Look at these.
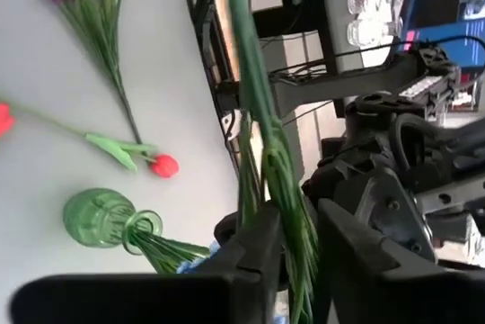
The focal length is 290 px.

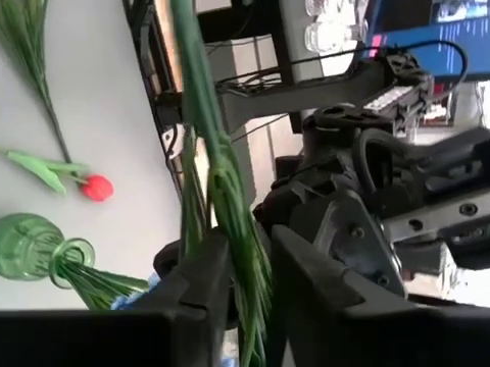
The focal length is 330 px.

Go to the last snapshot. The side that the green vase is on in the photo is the left.
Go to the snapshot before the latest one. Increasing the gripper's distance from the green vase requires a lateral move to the right.
